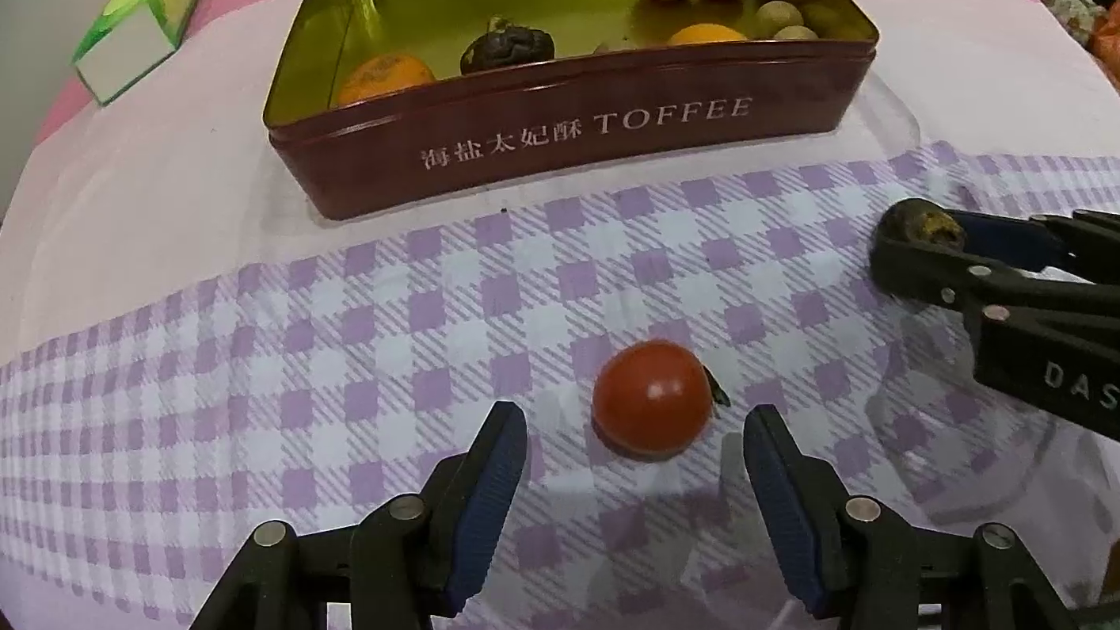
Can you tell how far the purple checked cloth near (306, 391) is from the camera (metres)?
Roughly 0.132 metres.
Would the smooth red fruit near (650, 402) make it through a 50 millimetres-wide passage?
Yes.
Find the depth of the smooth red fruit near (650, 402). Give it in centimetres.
I'd say 12.0 centimetres.
